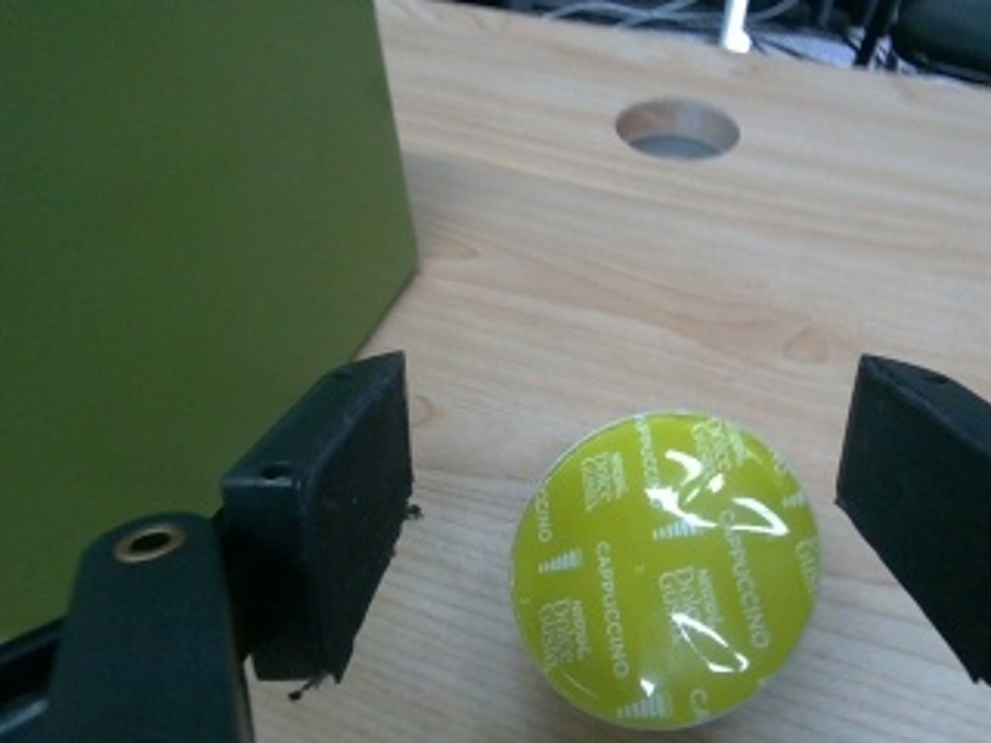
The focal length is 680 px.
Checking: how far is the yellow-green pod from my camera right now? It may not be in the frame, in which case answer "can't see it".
about 11.1 cm
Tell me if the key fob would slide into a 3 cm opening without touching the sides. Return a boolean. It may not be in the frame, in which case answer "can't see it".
can't see it
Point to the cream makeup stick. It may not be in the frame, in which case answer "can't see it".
can't see it
